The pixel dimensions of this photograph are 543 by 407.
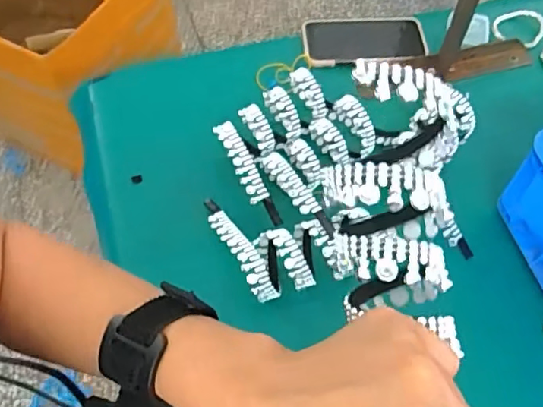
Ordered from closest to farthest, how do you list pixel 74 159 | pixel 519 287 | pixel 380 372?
pixel 380 372, pixel 519 287, pixel 74 159

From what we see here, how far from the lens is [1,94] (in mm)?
1270

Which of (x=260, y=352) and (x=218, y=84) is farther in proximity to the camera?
(x=218, y=84)

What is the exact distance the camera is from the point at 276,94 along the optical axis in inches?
24.02

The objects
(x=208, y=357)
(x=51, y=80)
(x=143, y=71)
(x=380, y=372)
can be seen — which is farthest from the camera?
(x=51, y=80)

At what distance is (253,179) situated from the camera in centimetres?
56.2

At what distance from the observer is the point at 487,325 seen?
56.9 centimetres

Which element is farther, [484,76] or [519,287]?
[484,76]

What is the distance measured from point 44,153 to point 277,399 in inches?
51.79

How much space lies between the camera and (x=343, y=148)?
63.9 centimetres

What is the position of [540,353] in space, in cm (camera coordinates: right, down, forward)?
(26.5, 14.8, 54.9)

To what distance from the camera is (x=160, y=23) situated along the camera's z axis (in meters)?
1.333

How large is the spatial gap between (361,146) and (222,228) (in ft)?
0.646

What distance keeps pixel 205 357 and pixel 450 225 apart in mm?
395

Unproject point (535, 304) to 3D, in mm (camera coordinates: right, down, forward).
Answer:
(267, 102, 563)

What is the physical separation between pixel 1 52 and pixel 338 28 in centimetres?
72.8

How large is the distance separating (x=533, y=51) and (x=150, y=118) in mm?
502

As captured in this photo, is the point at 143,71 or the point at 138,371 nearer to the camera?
the point at 138,371

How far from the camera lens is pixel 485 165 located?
69.2cm

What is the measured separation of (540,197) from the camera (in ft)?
1.761

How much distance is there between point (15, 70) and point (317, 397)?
1123 mm

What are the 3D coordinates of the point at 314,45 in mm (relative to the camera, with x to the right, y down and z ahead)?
(53, -198, 702)

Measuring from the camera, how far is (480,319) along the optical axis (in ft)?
1.875
